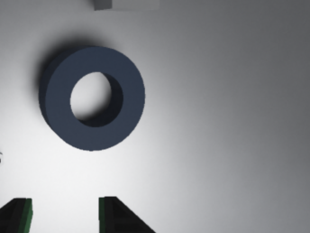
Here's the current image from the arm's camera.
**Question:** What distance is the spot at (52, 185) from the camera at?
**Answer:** ~24.0cm.

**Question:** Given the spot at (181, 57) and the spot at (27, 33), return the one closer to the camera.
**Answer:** The spot at (27, 33).

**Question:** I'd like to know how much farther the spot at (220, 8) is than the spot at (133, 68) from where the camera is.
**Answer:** ~4.2cm.

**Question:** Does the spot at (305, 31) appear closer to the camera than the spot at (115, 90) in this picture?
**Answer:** No.

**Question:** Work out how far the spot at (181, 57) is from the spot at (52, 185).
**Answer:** ~11.8cm.

